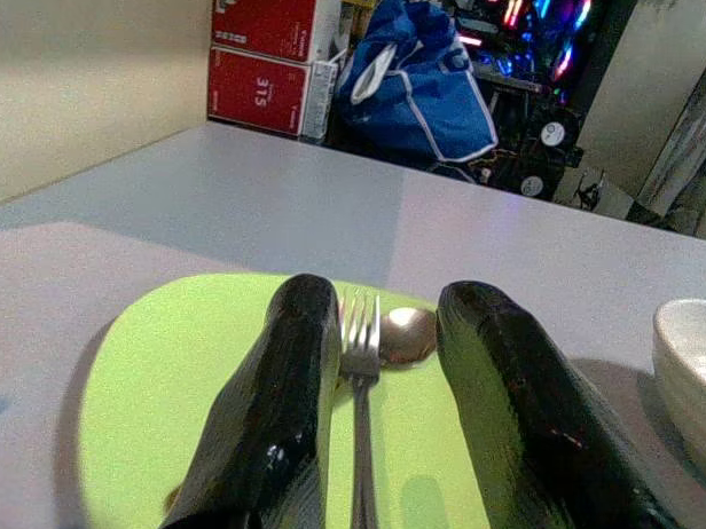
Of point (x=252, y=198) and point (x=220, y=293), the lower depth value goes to point (x=220, y=293).
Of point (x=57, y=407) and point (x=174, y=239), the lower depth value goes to point (x=57, y=407).
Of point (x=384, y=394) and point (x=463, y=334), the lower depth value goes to point (x=463, y=334).
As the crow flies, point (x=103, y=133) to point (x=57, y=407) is 41 centimetres.
